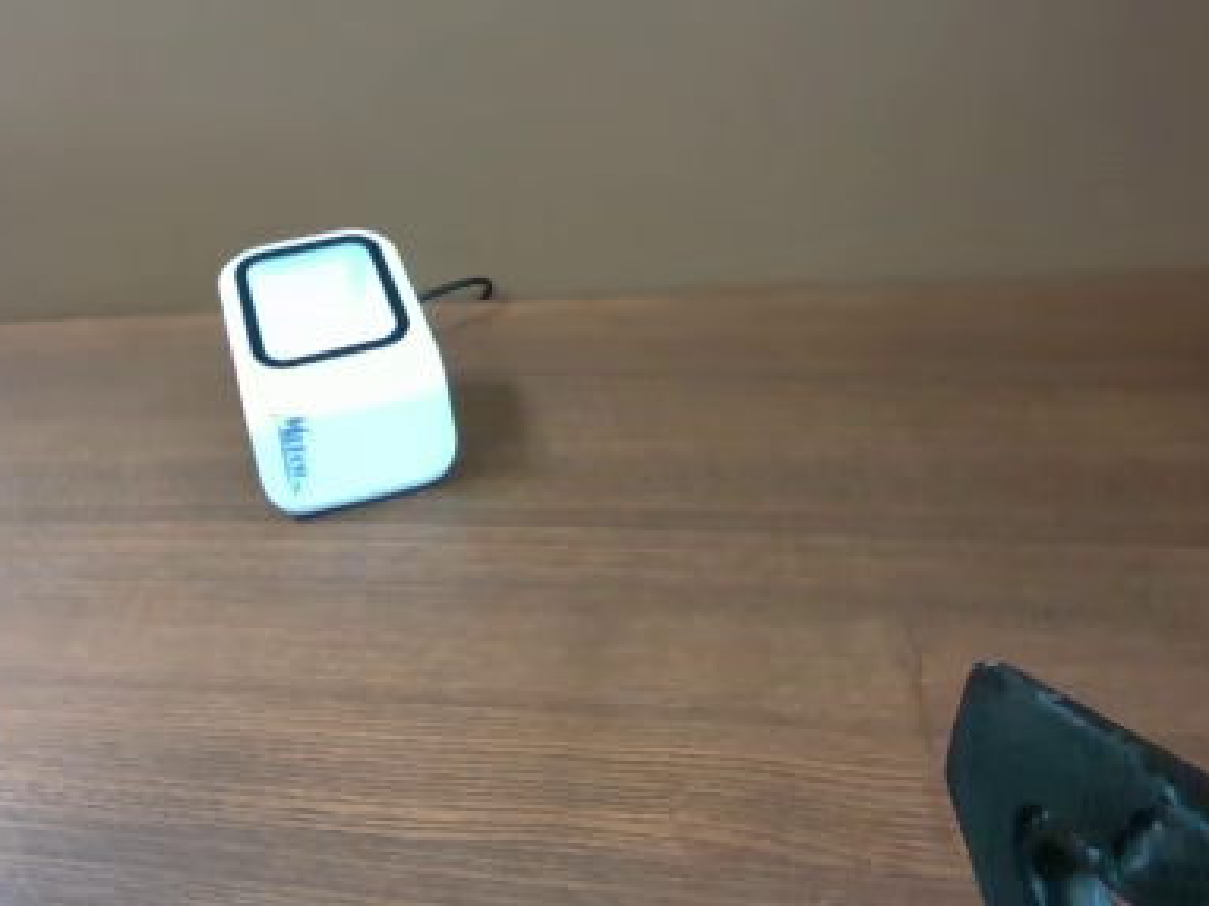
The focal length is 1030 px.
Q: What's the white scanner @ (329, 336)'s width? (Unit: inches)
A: 3.4 inches
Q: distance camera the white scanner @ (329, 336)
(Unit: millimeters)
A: 461 millimeters
